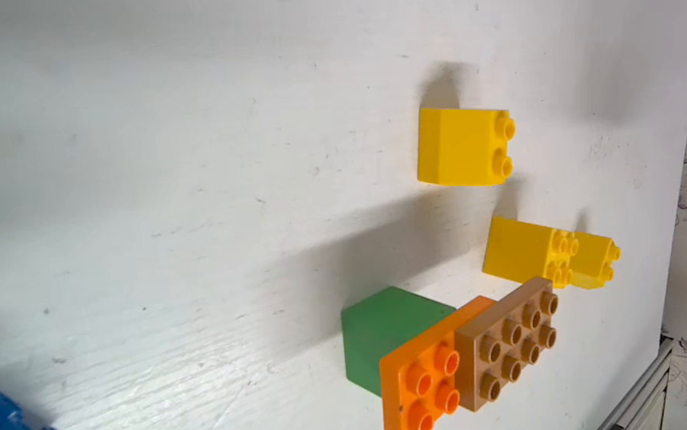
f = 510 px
the spot at x=70, y=169/the spot at x=190, y=223 farther from lens: the spot at x=190, y=223
d(the spot at x=70, y=169, the spot at x=190, y=223): 4 cm
the spot at x=126, y=273 distance to camera: 16 cm
line length the spot at x=423, y=311 to the spot at x=44, y=178: 14 cm
estimated depth of the spot at x=264, y=394: 20 cm
further back: the spot at x=44, y=178 or the spot at x=423, y=311: the spot at x=423, y=311
lens-to-spot at x=308, y=243 distance: 20 cm
